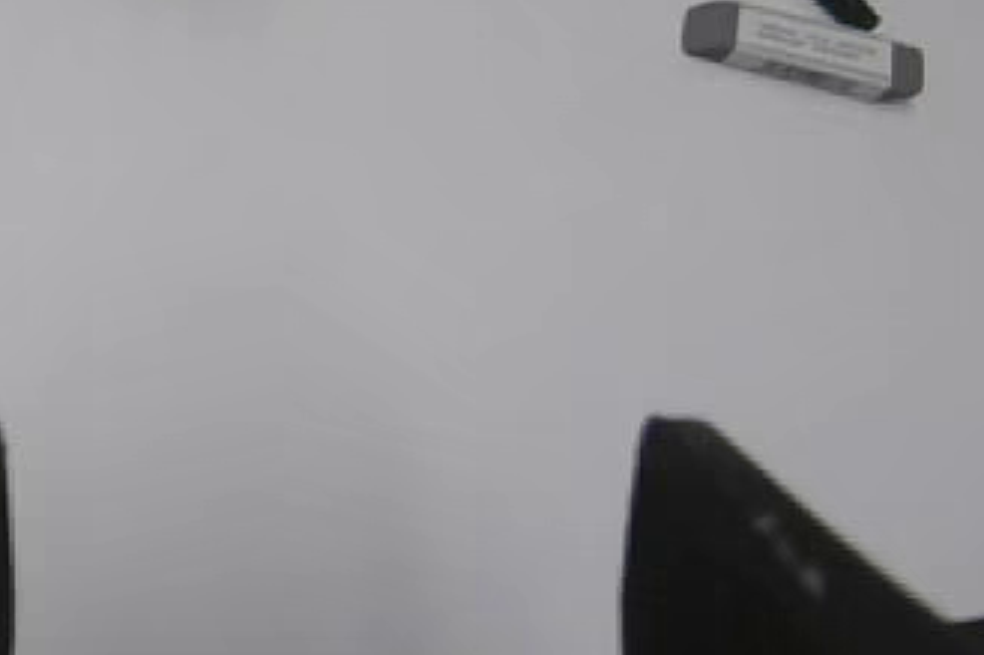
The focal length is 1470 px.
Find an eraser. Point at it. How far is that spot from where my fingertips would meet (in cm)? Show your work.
Where the fingertips would meet: pixel (317, 563), depth: about 12.0 cm
Eraser: pixel (758, 40), depth: about 40.7 cm
Forward = object depth - fingertip depth = 40.7 - 12.0 = 28.7 cm
Right of the fingertips: about 12.8 cm
Down from the fingertips: about -6.0 cm
Straight-line distance = sqrt(forward^2 + right^2 + down^2) = sqrt(28.7^2 + 12.8^2 + (-6.0)^2) = 32.0 cm
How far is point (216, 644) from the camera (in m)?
0.335
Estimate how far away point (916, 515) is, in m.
0.372
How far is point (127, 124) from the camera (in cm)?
37.9
